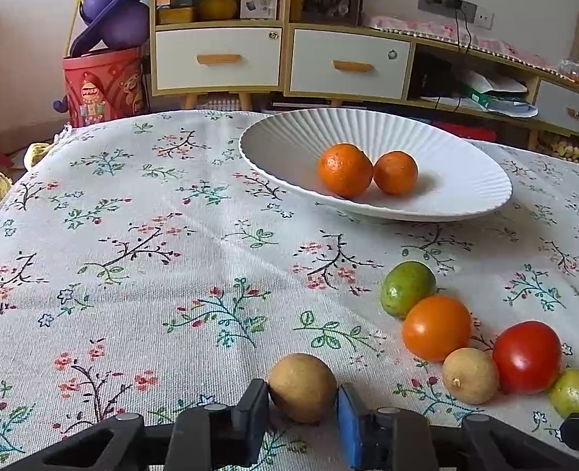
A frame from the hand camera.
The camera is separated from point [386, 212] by 0.21 metres.
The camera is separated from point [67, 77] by 1.04 metres.
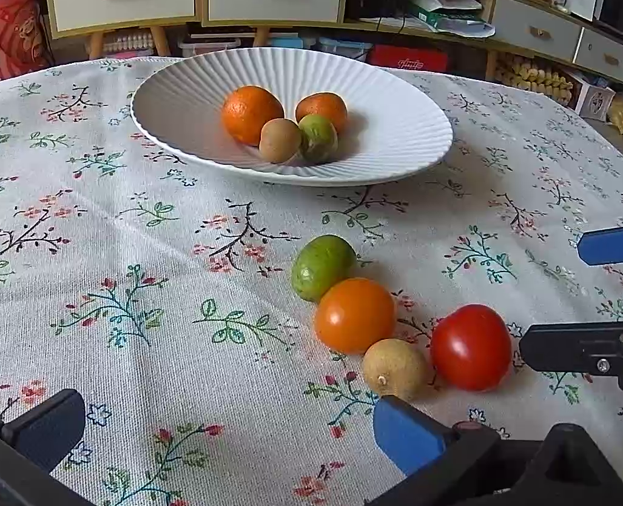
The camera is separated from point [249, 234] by 0.23 metres.
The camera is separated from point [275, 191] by 0.26 metres.
